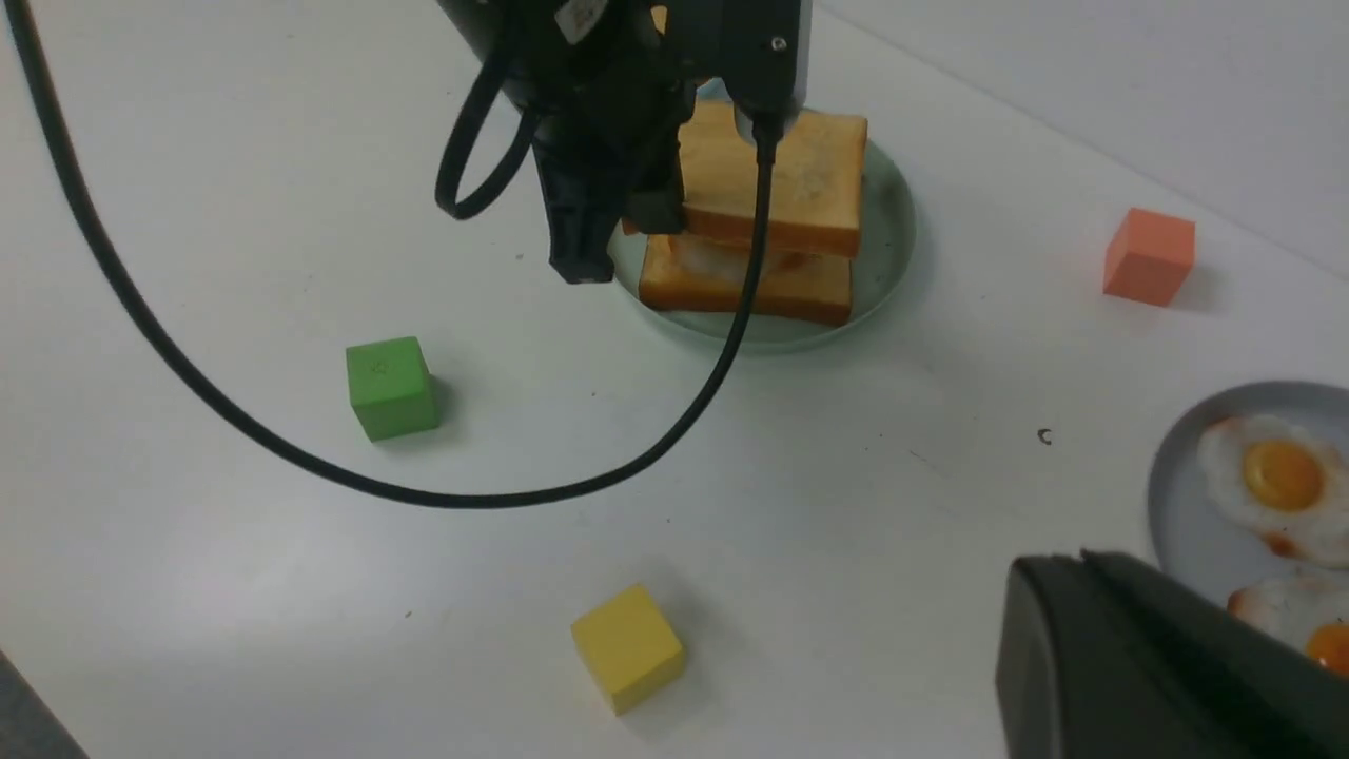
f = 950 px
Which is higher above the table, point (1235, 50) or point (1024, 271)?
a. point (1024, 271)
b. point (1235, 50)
b.
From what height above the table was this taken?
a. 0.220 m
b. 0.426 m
b.
